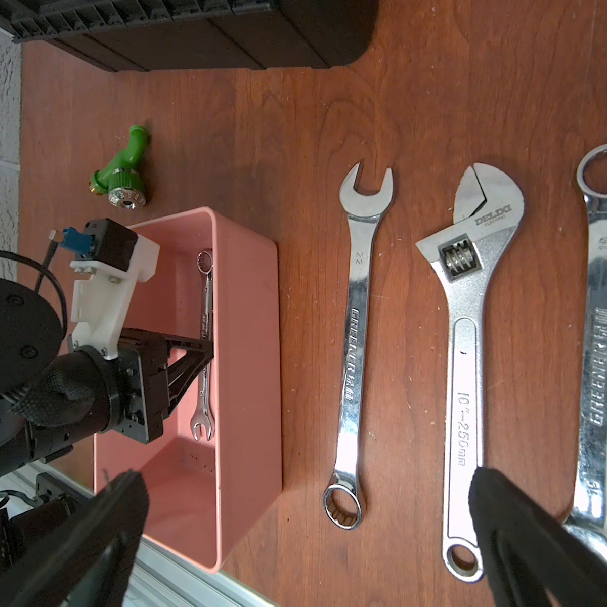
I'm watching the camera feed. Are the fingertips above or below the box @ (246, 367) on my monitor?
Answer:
below
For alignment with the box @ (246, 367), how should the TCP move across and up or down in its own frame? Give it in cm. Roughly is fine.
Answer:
5 centimeters left, then 7 centimeters down
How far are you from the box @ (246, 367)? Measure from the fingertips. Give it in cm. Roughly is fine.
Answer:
about 17 centimeters
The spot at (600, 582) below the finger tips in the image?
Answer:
yes
